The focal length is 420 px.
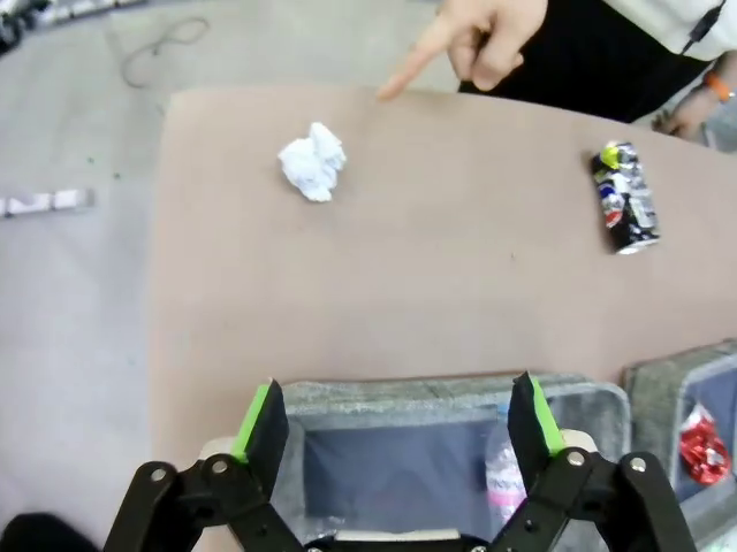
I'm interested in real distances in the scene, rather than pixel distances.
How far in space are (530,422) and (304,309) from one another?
0.785 ft

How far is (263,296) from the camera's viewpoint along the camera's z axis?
326mm

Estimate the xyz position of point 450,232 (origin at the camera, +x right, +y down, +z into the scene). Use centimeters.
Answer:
(6.8, -4.4, 36.0)

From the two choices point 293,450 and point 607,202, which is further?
point 607,202

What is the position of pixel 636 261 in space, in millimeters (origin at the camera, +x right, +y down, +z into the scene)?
(286, -23, 393)

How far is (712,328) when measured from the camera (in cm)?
40.4

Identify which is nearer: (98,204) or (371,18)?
(98,204)

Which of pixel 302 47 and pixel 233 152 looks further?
pixel 302 47

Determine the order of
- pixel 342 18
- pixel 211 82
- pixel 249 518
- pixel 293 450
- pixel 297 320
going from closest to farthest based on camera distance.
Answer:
pixel 249 518 → pixel 293 450 → pixel 297 320 → pixel 211 82 → pixel 342 18

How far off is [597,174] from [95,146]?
1488 millimetres

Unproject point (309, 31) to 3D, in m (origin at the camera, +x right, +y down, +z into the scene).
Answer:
(-0.250, -0.969, 1.394)

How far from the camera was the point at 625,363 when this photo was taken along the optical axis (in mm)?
372

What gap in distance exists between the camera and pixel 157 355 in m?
0.303

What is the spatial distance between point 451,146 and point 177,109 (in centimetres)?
26.2

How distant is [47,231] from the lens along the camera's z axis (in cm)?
108.6

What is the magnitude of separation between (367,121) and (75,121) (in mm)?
1438

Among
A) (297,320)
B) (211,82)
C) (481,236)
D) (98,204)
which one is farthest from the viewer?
(211,82)

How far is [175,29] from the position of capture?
1.307 metres

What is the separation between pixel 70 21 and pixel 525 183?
2064 millimetres

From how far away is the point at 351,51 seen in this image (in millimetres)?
1401

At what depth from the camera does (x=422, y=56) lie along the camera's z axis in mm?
281

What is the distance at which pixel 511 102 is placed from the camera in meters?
0.395

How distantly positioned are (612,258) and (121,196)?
52.77 inches
